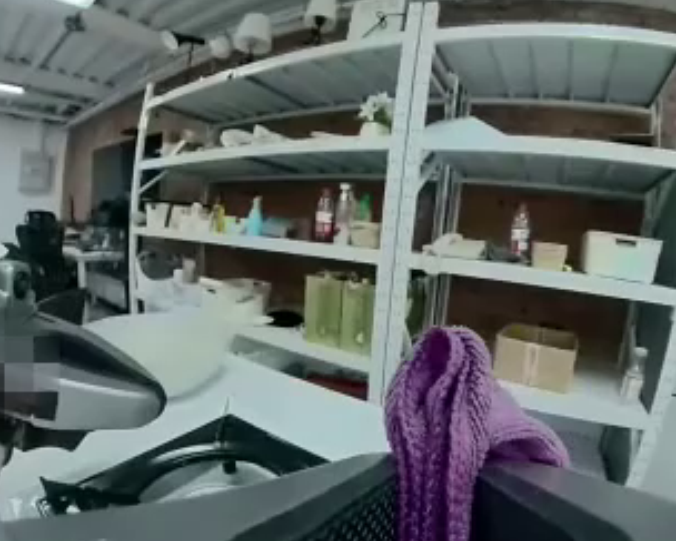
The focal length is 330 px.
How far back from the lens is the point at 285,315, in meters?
1.836 m or so.
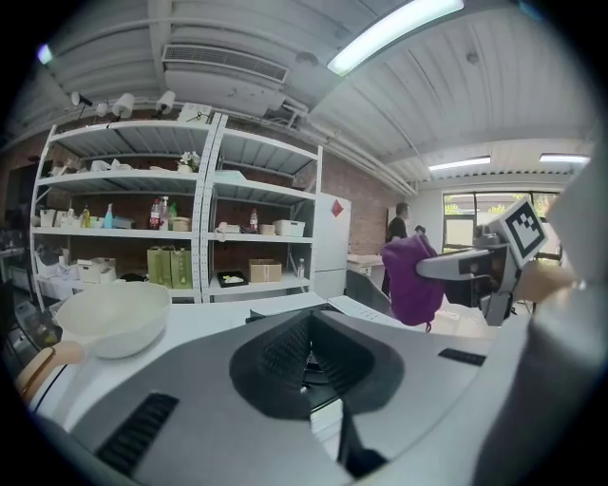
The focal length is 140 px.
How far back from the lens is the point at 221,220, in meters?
1.477 m or so.
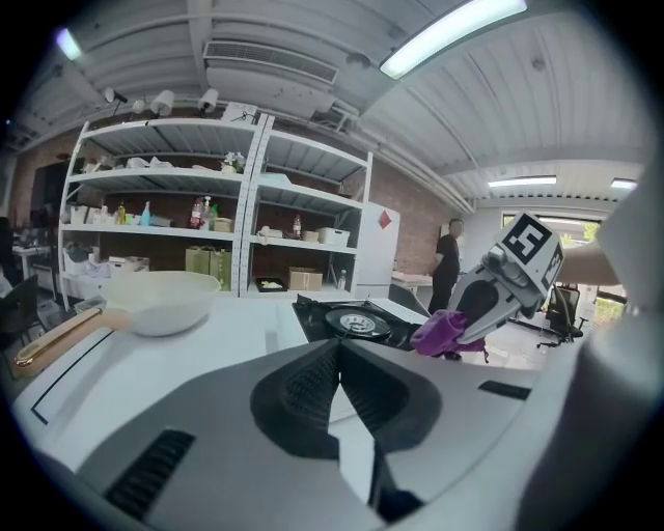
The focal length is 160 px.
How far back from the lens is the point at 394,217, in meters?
1.654 m or so.
